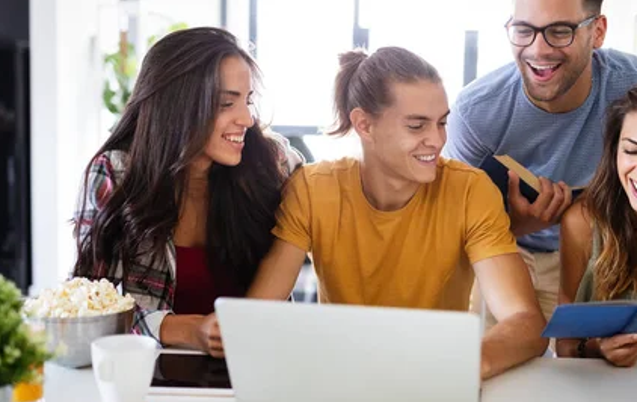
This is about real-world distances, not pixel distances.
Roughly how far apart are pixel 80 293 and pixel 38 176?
3.54 meters

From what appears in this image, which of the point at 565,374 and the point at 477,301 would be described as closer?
the point at 565,374

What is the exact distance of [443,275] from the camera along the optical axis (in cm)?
176

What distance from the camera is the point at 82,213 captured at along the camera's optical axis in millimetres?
1746

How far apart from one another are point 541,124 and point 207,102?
0.90m

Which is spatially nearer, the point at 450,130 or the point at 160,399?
the point at 160,399

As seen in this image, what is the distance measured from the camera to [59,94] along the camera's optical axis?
180 inches

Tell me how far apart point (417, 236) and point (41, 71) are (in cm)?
337

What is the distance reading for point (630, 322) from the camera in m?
1.27

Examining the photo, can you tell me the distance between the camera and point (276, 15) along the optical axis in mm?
6981

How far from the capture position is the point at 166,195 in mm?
1764

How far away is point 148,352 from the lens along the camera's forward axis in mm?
1074

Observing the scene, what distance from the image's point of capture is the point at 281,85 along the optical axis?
7.13 meters

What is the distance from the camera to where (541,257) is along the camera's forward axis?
7.36 ft

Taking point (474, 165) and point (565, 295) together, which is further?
point (474, 165)

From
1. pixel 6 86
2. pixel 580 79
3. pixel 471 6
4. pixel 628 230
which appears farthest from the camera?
pixel 471 6

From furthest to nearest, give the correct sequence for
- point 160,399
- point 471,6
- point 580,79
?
point 471,6
point 580,79
point 160,399

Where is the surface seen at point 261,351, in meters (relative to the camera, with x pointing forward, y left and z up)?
(1.05, 0.07, -0.19)

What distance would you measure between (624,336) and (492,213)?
447 millimetres

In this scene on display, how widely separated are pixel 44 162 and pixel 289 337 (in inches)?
154

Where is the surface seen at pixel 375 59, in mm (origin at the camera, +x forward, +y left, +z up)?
(1807, -129, 322)

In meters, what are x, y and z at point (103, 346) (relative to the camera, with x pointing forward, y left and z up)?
(1.11, 0.29, -0.20)

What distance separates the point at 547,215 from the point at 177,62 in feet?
2.98
